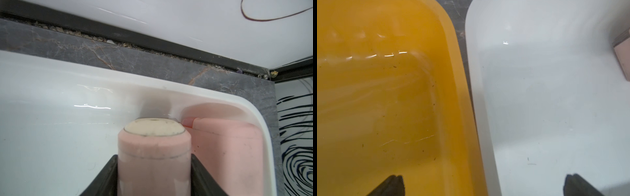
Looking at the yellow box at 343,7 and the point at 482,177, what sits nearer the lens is the point at 482,177.
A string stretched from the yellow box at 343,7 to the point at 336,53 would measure 5.4cm.
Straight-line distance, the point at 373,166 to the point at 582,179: 15.8cm.
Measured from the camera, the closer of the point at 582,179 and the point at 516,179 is the point at 582,179.
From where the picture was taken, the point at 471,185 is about 10.4cm away.
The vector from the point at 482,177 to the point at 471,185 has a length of 0.8cm.
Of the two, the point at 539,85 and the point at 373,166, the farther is the point at 539,85.
